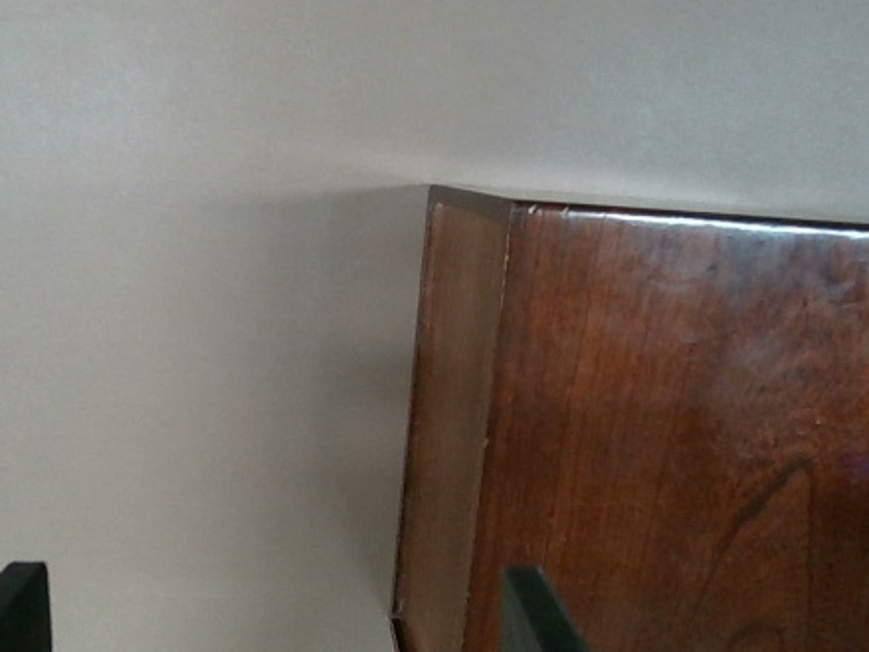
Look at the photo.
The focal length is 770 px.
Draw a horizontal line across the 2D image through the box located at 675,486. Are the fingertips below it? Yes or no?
yes
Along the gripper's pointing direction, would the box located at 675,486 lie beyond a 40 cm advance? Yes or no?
no
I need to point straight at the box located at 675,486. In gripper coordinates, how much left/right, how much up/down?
right by 18.1 cm, down by 3.8 cm
